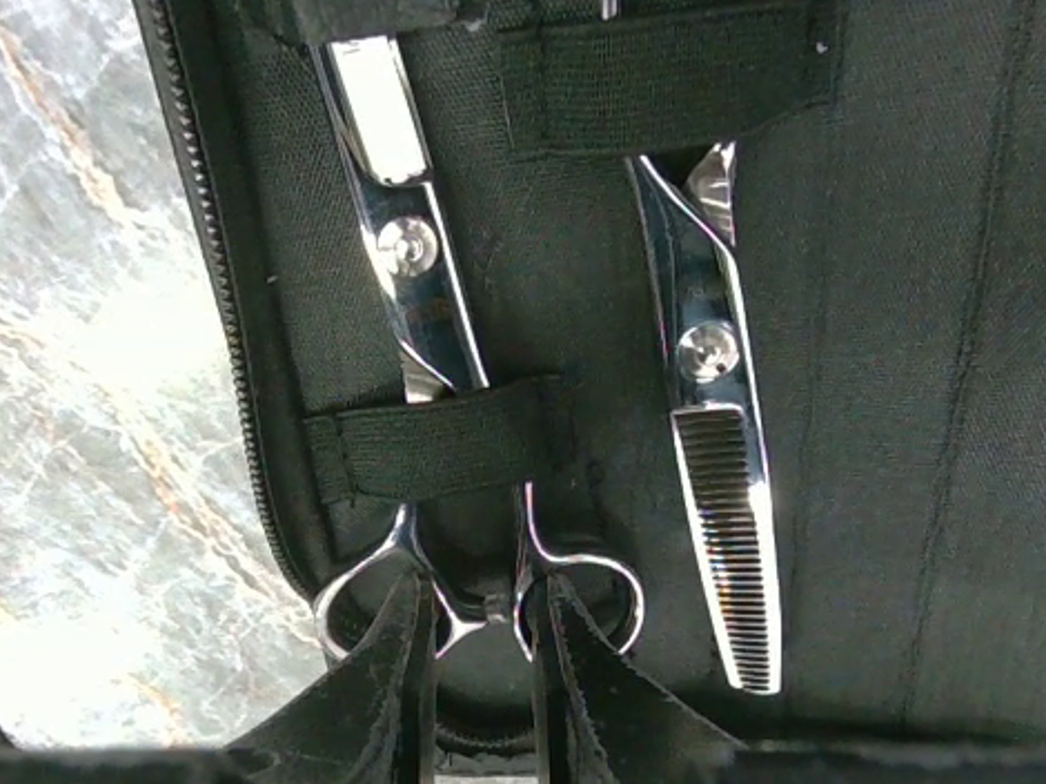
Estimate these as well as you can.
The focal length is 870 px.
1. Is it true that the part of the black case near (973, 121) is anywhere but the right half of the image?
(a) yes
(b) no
b
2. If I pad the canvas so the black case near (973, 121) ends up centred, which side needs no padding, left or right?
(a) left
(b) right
a
